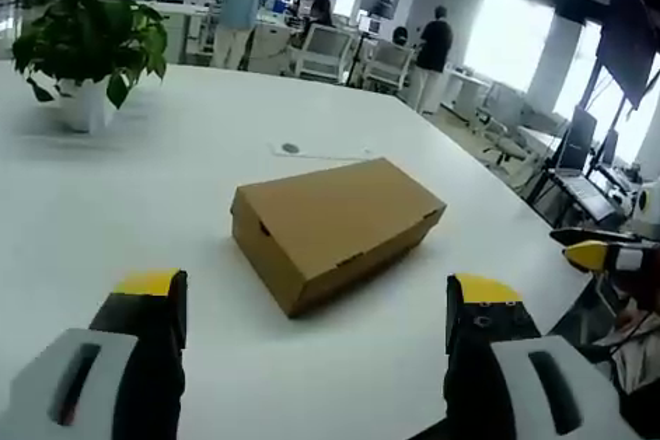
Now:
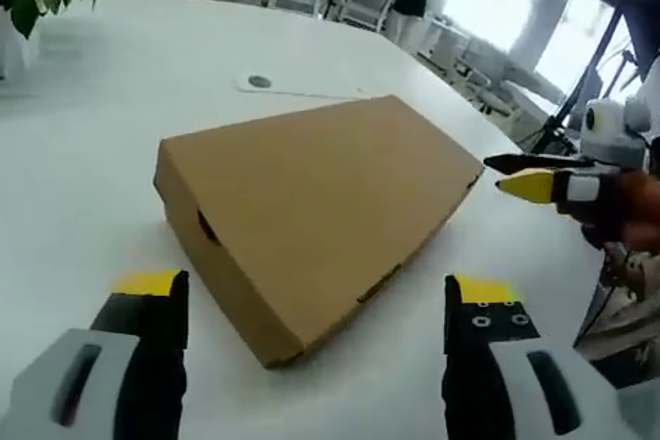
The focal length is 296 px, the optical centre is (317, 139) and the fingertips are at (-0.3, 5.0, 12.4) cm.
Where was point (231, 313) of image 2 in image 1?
[268, 281]
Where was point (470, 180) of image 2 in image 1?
[428, 212]
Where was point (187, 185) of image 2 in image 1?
[256, 209]
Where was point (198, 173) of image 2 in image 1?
[261, 204]
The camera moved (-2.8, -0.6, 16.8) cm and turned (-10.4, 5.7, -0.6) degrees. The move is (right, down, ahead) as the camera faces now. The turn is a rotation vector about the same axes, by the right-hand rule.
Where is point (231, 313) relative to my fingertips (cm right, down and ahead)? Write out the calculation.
Match in image 1: (268, 281)
Lens distortion: noticeable, but triangulation still works here
Corrected for the turn = (268, 281) rotated by (10.4, -5.7, 0.6) degrees = (240, 221)
Shift in y = 221 - 313 = -92 px
Pixels from centre = 221 - 139 = 82 px
Depth = (focal length × move down - pixels from centre × move ahead) / shift = (296 × (-0.6) - 82 × 16.8) / (-92) = (-177.6 - 1377.6) / (-92) = -1555.2 / (-92) = 16.9 cm
Right of the camera ≈ -5.8 cm
Down from the camera ≈ 11.7 cm
Offset = (right, down, depth) - fingertips = (-5.8, 11.7, 16.9) - (-0.3, 5.0, 12.4) = (-5.5, 6.7, 4.5) cm
Between the fingers? no
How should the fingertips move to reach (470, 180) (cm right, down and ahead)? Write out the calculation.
Match in image 1: (428, 212)
Lens distortion: noticeable, but triangulation still works here
Corrected for the turn = (428, 212) rotated by (10.4, -5.7, 0.6) degrees = (393, 156)
Shift in x = 393 - 470 = -77 px
Pixels from centre = 393 - 317 = 76 px
Depth = (focal length × move right - pixels from centre × move ahead) / shift = (296 × (-2.8) - 76 × 16.8) / (-77) = (-828.8 - 1276.8) / (-77) = -2105.6 / (-77) = 27.3 cm
Right of the camera ≈ 15.6 cm
Down from the camera ≈ 4.2 cm
Offset = (right, down, depth) - fingertips = (15.6, 4.2, 27.3) - (-0.3, 5.0, 12.4) = (15.9, -0.8, 14.9) cm
Between the fingers? no
